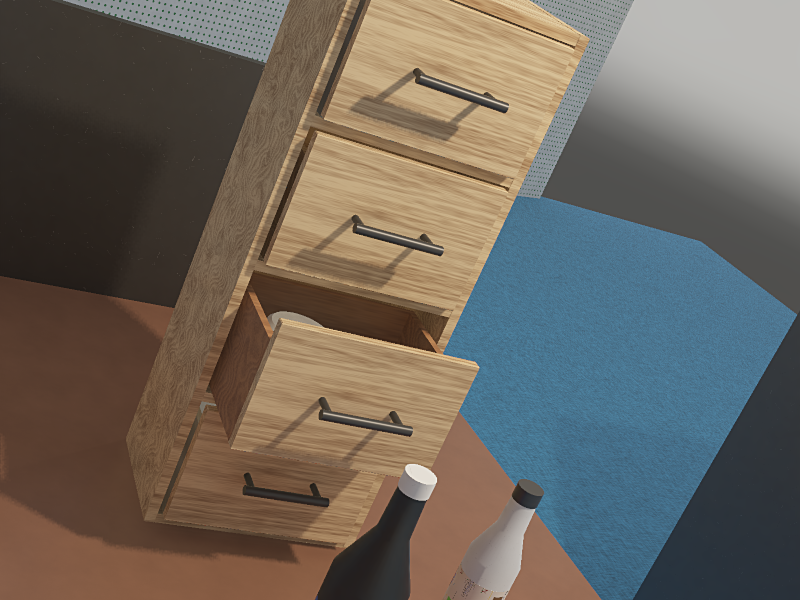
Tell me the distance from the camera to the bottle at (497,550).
~1.27 m
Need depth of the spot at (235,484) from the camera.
~1.34 m
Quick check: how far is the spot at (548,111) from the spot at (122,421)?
~0.66 m
